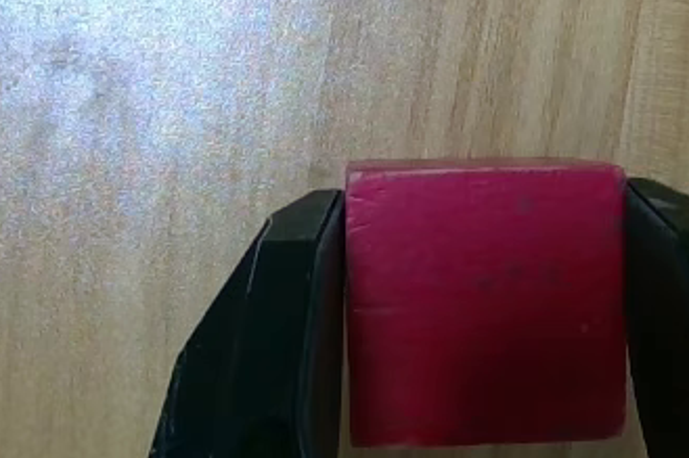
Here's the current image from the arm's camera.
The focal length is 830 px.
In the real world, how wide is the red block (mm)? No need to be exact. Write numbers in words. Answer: Thirty-eight millimetres
